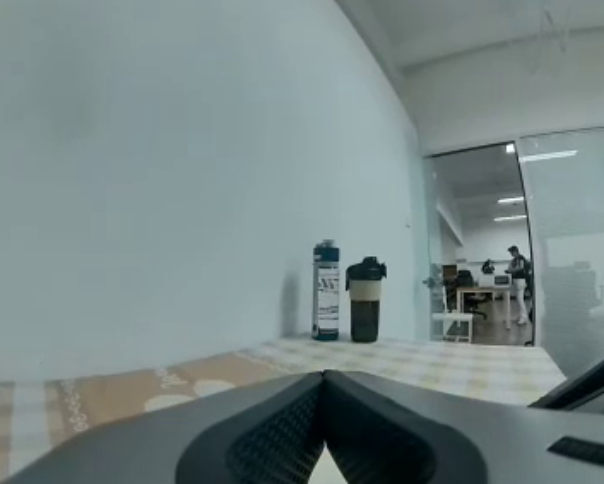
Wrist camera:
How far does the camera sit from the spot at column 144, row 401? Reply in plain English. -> Depth: 0.28 m.
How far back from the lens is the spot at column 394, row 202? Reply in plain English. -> About 1.58 m from the camera.
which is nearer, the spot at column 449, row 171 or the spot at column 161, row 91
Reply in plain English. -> The spot at column 161, row 91 is in front.
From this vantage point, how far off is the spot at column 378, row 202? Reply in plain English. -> Looks like 1.34 m.
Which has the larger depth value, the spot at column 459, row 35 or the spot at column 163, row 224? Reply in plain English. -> That's the spot at column 459, row 35.
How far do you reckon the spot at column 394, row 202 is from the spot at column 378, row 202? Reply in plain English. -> ~0.30 m
